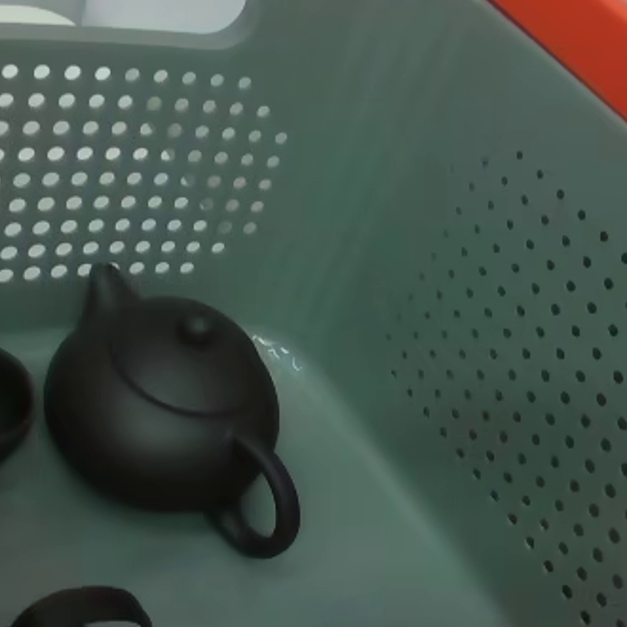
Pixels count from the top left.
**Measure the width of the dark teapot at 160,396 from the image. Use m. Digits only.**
0.08

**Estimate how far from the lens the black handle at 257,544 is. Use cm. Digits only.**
38

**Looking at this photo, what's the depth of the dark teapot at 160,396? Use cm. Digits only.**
37

